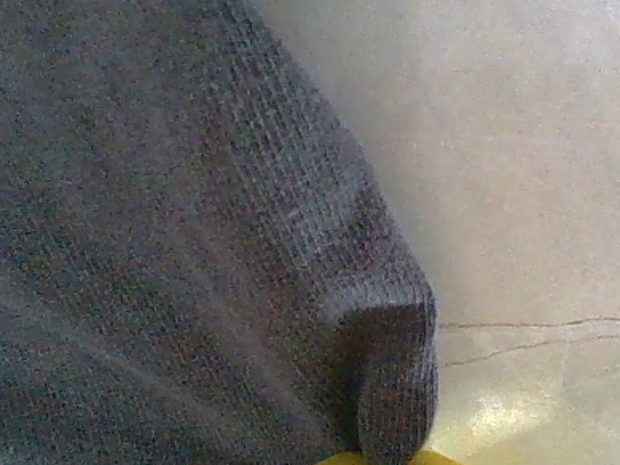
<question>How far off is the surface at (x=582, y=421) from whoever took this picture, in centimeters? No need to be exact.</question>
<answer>It's 8 centimeters away.</answer>
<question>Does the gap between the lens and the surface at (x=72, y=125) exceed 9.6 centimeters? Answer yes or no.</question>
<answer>no</answer>
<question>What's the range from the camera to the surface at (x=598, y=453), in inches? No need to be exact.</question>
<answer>Looks like 3 inches.</answer>
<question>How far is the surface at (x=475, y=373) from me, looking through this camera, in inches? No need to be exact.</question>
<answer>About 3 inches from the camera.</answer>
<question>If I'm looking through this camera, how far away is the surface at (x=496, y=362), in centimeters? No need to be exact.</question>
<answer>Approximately 8 centimeters.</answer>
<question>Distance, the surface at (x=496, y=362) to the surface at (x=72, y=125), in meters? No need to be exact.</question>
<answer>roughly 0.06 meters</answer>
